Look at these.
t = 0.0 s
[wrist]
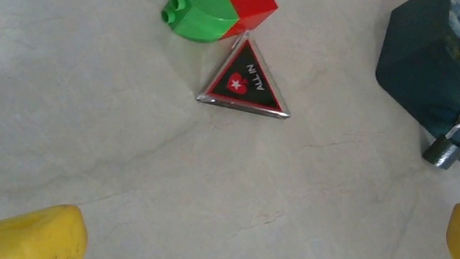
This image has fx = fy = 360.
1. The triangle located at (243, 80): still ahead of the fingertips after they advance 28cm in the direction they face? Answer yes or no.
No
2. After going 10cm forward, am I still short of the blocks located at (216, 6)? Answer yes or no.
Yes
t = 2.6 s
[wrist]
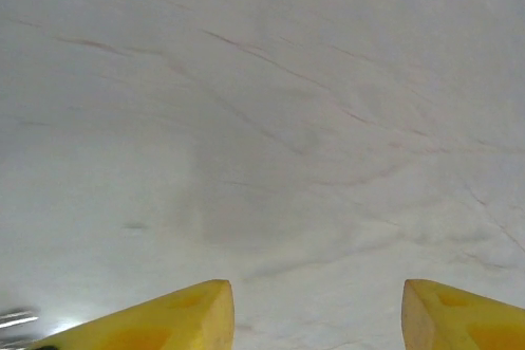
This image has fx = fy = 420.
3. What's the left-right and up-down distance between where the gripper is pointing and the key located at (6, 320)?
10.1cm left, 3.8cm down
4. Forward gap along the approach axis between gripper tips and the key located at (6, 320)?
~2.8cm
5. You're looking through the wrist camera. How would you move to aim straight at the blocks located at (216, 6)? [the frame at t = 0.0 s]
2.9cm left, 2.0cm up
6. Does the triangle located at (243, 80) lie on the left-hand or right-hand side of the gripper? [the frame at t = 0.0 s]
Left
